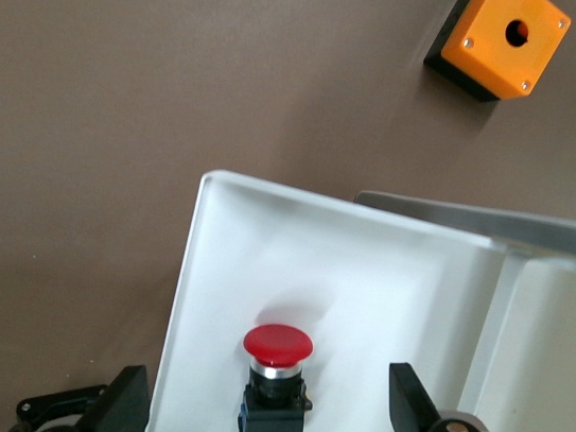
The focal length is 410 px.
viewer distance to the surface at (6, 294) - 361 millimetres
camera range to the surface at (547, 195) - 431 millimetres
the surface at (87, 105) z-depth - 348 millimetres
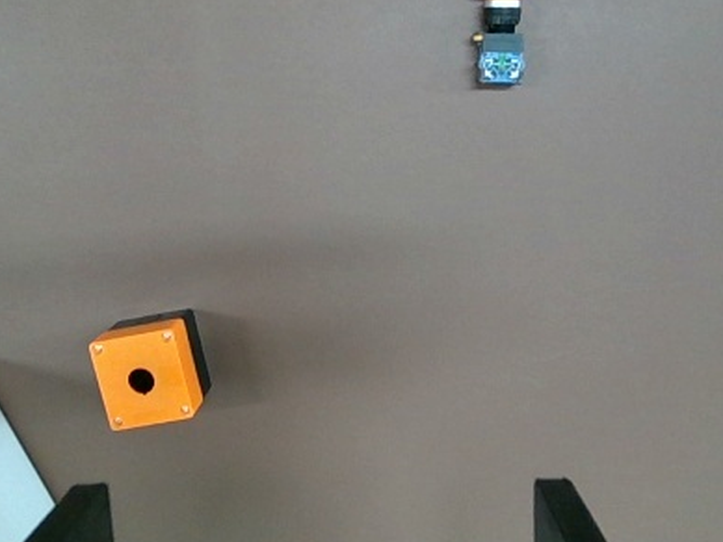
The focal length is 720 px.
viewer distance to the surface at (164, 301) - 638 millimetres
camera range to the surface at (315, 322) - 637 millimetres
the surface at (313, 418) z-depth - 657 millimetres
